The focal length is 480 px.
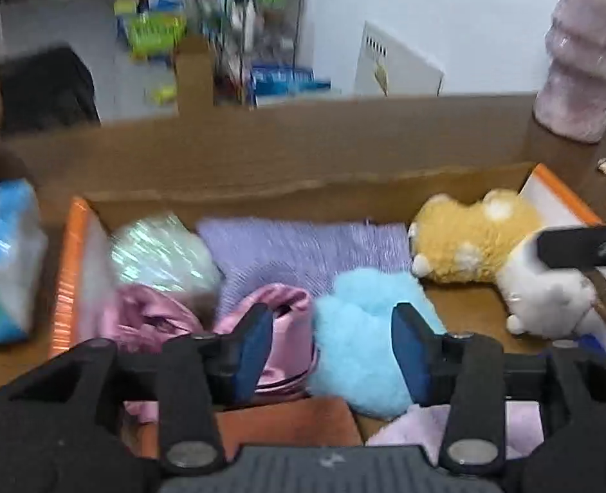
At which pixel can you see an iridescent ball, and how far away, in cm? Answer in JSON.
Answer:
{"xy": [157, 256], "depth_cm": 25.3}

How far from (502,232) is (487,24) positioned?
0.846 m

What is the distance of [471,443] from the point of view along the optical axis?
64 mm

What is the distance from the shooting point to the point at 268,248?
27.6cm

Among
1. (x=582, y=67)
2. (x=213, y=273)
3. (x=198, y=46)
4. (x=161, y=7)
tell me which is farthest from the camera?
(x=161, y=7)

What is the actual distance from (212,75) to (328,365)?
2.073 metres

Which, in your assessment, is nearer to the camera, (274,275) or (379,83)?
(274,275)

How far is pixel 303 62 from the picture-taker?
191.9 cm

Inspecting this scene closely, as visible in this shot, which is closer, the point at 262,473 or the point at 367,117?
the point at 262,473

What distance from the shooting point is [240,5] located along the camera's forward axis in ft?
6.097

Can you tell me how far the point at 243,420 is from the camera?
0.212m

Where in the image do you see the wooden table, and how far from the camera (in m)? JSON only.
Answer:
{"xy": [273, 153], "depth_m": 0.446}

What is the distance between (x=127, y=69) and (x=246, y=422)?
2.573 meters

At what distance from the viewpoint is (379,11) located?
1.329 metres

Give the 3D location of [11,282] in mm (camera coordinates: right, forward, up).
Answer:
(-173, 247, -25)

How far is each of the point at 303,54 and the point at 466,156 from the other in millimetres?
1601

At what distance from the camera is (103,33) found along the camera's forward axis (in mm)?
2797

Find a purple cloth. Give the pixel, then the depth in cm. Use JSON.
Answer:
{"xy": [298, 250], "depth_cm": 28.3}

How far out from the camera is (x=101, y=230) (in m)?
0.262

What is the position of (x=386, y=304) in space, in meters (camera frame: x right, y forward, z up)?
(0.044, 0.253, -0.031)

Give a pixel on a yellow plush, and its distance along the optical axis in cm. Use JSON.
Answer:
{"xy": [466, 237], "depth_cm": 30.6}

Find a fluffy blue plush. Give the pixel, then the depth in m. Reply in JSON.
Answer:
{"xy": [359, 346], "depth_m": 0.235}
